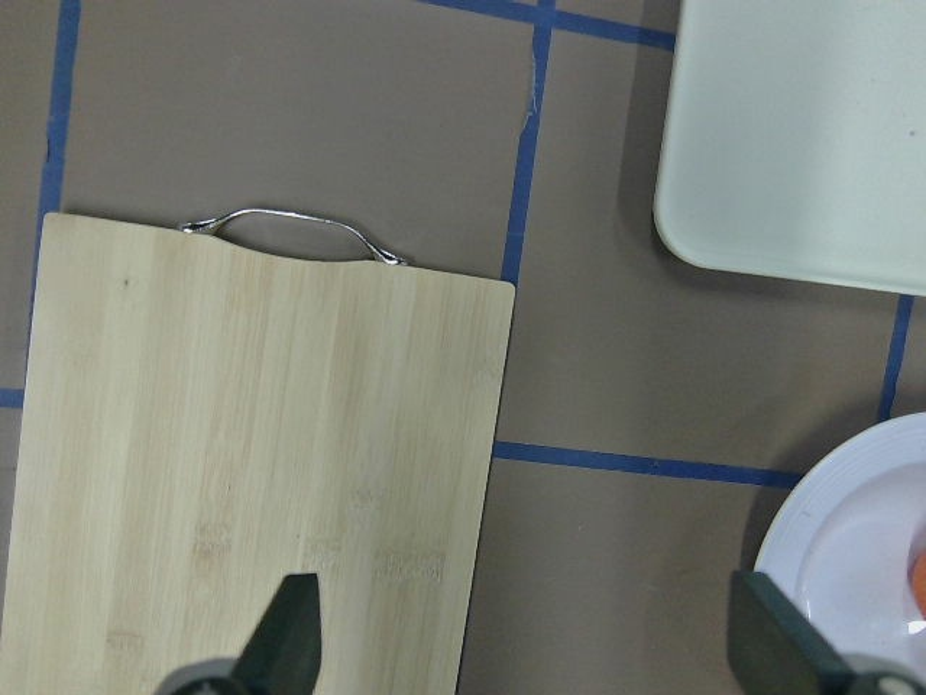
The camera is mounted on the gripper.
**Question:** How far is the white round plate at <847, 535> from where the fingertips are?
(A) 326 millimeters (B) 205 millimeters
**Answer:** (A) 326 millimeters

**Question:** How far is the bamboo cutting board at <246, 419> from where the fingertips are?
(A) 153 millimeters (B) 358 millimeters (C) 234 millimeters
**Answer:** (C) 234 millimeters

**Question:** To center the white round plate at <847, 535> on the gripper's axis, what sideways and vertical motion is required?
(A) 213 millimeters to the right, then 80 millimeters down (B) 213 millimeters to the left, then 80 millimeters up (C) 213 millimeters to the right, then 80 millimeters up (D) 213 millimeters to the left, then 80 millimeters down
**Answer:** (A) 213 millimeters to the right, then 80 millimeters down

